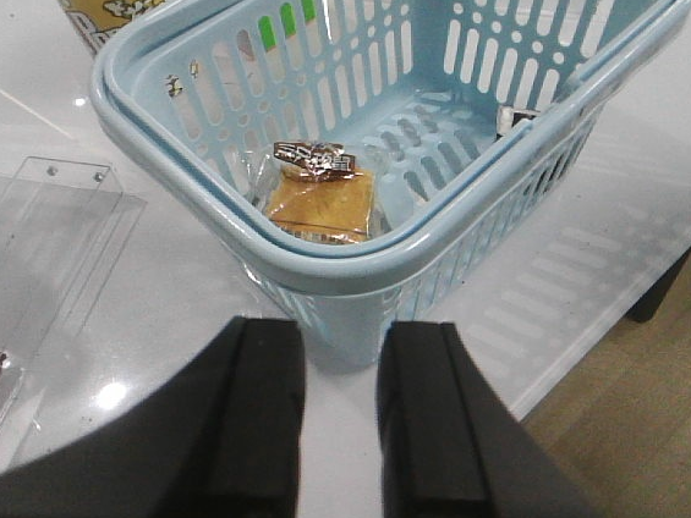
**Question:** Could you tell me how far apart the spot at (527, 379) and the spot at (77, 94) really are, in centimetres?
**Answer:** They're about 50.1 centimetres apart.

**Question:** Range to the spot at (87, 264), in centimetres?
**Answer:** Roughly 48.8 centimetres.

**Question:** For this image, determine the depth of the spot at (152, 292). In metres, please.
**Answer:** Maybe 0.468 metres.

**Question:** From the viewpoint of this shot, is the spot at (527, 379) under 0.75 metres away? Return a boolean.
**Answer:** True

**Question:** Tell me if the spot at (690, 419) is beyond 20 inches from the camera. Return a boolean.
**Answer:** True

